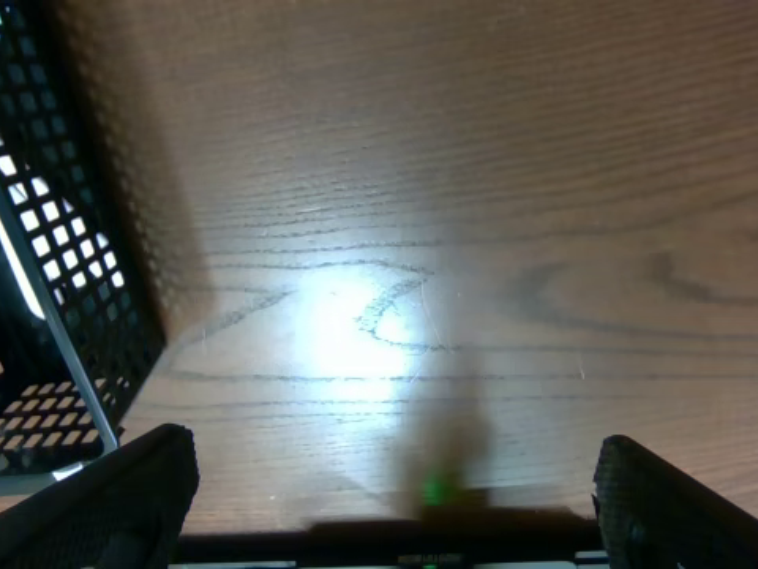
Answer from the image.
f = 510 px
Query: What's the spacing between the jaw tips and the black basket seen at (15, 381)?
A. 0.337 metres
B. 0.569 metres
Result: A.
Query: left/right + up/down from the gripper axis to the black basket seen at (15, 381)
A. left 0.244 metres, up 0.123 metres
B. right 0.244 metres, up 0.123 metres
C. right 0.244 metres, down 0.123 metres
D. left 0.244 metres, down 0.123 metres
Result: D.
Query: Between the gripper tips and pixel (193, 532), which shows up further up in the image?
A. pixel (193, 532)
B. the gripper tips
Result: B.
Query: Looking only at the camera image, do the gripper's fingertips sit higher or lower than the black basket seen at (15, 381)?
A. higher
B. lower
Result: B.
